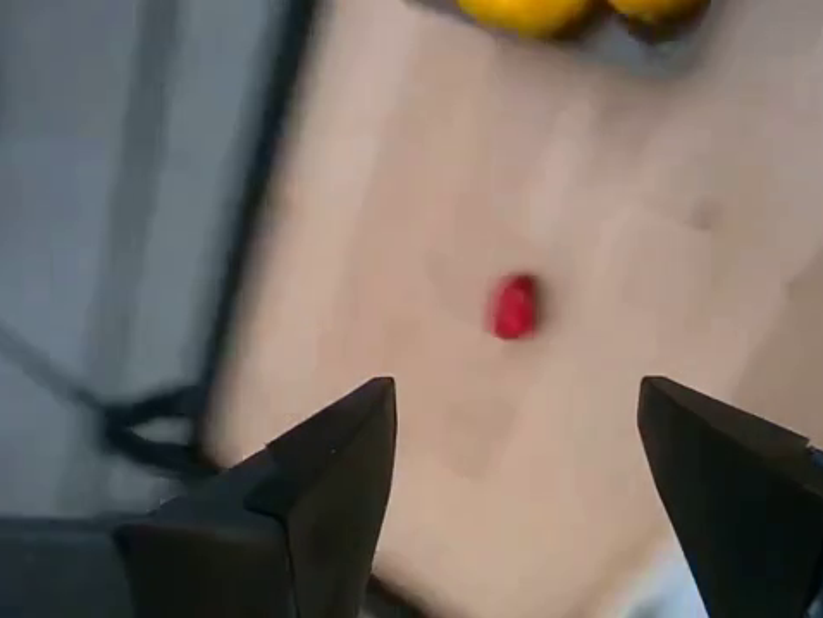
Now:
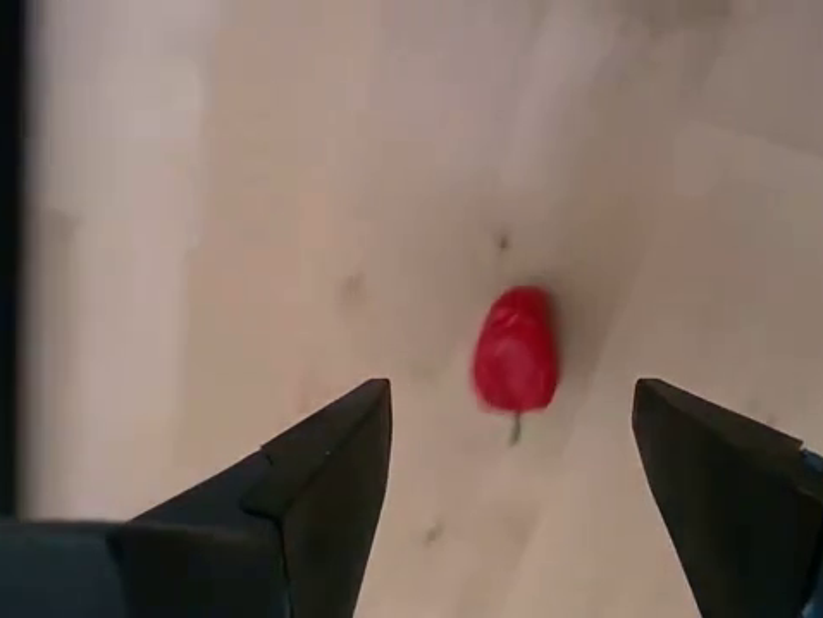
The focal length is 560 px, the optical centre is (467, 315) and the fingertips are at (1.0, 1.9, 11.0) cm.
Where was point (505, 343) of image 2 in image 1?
[504, 300]
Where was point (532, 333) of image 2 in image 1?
[523, 299]
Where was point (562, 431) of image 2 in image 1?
[540, 355]
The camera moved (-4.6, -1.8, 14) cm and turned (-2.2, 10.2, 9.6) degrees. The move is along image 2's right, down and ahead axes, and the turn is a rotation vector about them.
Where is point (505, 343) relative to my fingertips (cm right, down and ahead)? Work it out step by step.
In image 1: (504, 300)
Lens distortion: small
Without the rotation = (504, 300) rotated by (2.2, -10.2, -9.6) degrees = (400, 281)
Disparity in x = 400 - 505 = -105 px
Pixels from centre = 400 - 467 = -67 px
Depth = (focal length * move right - pixels from centre * move ahead) / disparity = (560 * (-4.6) - (-67) * 14) / (-105) = (-2576 - (-938)) / (-105) = -1638 / (-105) = 15.6 cm
Right of the camera = (x - centre x) * depth / focal length = (505 - 467) * 15.6 / 560 = 1.1 cm
Down from the camera = (y - centre y) * depth / focal length = (343 - 315) * 15.6 / 560 = 0.8 cm
Offset = (right, down, depth) - fingertips = (1.1, 0.8, 15.6) - (1.0, 1.9, 11.0) = (0.1, -1.1, 4.6) cm
Between the fingers? no
